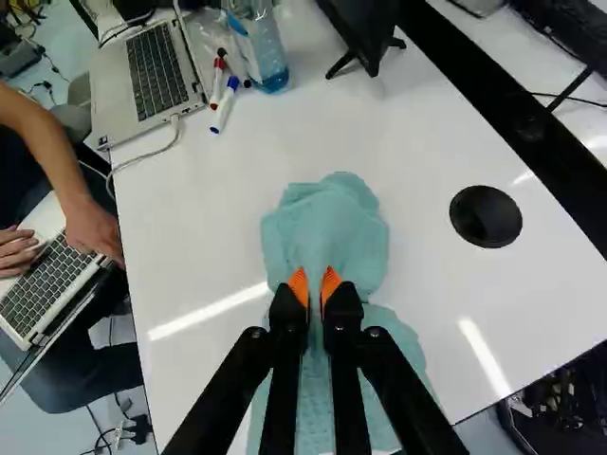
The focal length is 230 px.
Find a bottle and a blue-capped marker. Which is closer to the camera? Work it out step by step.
Bottle: pixel (251, 21), depth ≈ 30.8 cm
Blue-capped marker: pixel (222, 113), depth ≈ 39.8 cm
Comparison: 30.8 < 39.8
Answer: bottle
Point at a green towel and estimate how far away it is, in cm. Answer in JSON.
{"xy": [325, 223], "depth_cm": 18.8}
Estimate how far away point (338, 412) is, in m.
0.087
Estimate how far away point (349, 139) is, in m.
0.361
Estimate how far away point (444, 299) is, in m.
0.276
